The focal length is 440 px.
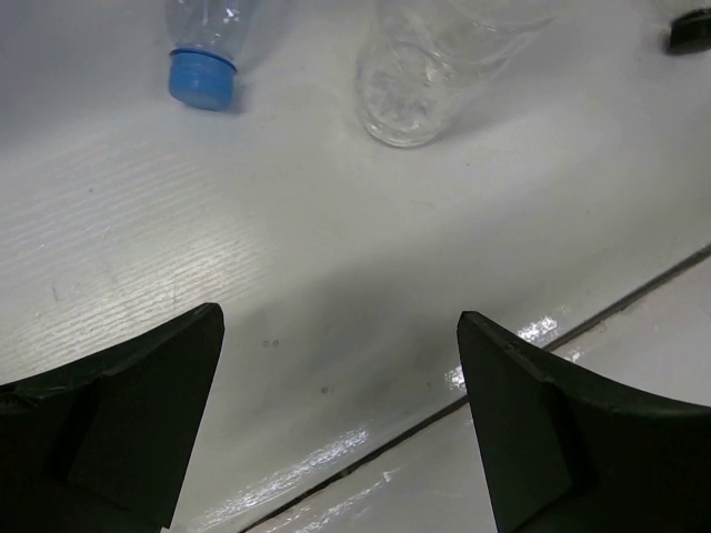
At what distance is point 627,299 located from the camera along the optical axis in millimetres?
283

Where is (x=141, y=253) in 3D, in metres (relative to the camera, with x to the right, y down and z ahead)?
(-0.114, -0.009, 0.232)

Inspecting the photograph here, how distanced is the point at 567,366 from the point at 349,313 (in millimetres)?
163

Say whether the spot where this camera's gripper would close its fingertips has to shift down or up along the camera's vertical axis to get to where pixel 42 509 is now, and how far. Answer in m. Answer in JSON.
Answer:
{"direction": "down", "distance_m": 0.022}

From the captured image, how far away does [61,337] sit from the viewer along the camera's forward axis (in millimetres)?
222

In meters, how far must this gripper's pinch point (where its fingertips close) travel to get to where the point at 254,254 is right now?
0.109

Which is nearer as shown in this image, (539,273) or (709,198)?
(539,273)

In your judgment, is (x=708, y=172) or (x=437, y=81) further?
(x=708, y=172)

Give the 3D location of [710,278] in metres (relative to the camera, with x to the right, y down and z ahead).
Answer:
(0.241, 0.005, 0.292)

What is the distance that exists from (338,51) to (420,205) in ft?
0.341

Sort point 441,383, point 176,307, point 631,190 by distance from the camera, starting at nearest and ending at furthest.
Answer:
1. point 176,307
2. point 441,383
3. point 631,190

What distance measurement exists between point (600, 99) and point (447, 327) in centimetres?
18.7

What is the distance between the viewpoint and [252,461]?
0.774 ft

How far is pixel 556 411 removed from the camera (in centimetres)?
7.9

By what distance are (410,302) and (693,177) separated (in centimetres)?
22.3

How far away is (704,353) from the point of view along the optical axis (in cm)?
28.9

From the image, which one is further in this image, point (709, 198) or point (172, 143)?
point (709, 198)

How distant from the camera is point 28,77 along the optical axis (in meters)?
0.226

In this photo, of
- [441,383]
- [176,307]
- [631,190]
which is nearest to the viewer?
[176,307]

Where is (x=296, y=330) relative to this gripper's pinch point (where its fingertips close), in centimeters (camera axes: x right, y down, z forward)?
(-2.7, 1.7, 9.5)

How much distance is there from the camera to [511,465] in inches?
3.95

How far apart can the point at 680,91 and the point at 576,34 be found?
0.087 metres

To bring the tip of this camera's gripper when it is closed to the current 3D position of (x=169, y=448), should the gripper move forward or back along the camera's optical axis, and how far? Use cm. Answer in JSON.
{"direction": "back", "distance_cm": 3.9}

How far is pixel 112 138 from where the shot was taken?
232 mm

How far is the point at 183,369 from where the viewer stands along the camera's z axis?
11.9cm

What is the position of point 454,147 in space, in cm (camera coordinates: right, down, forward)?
(6.1, -7.6, 26.8)

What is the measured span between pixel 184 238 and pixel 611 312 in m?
0.266
